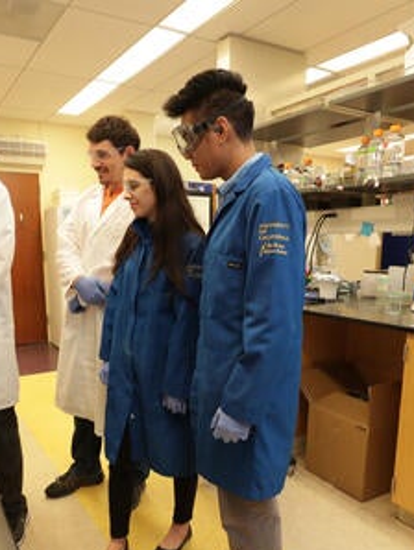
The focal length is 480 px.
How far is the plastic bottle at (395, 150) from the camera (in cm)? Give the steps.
Endpoints: (396, 123), (391, 176)
Physical size ≈ 27.6 cm
Size in the image = sqrt((396 - 391)^2 + (176 - 123)^2) = 53 px
Distance from the camera = focal length * physical size / size in the image = 480 * 27.6 / 53 = 250.0 cm
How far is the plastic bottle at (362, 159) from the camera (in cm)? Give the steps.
Endpoints: (366, 135), (362, 183)
Physical size ≈ 26.5 cm
Size in the image = sqrt((366 - 362)^2 + (183 - 135)^2) = 48 px
Distance from the camera = focal length * physical size / size in the image = 480 * 26.5 / 48 = 265.0 cm
